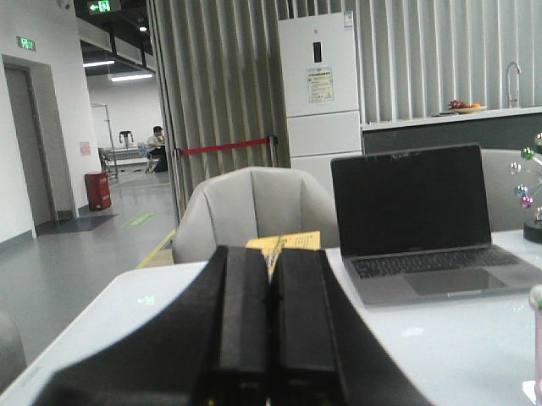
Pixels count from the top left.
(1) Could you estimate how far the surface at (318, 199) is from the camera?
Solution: 46.6 inches.
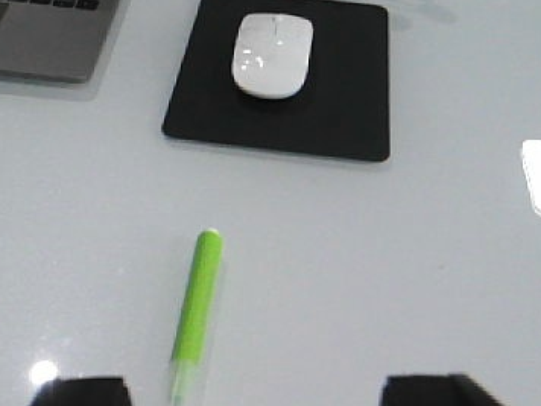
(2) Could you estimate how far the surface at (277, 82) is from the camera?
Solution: 22.0 inches.
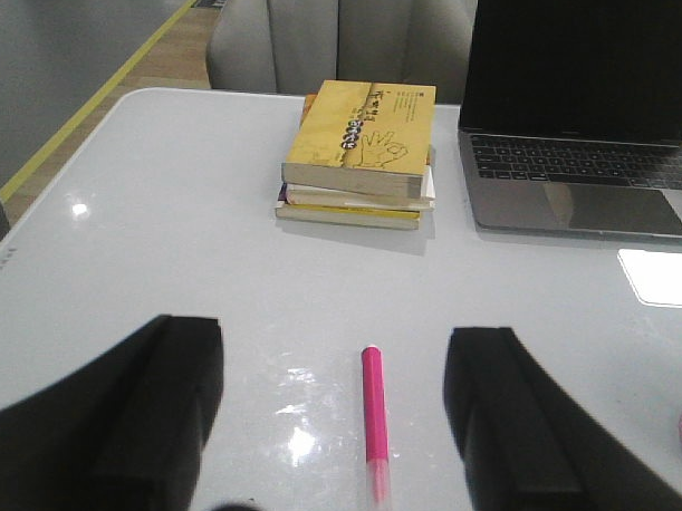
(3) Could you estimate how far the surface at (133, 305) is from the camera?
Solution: 19.2 inches.
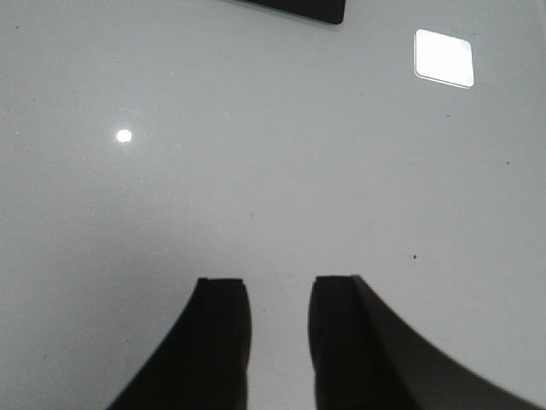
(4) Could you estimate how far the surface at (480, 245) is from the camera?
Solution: 15.5 inches.
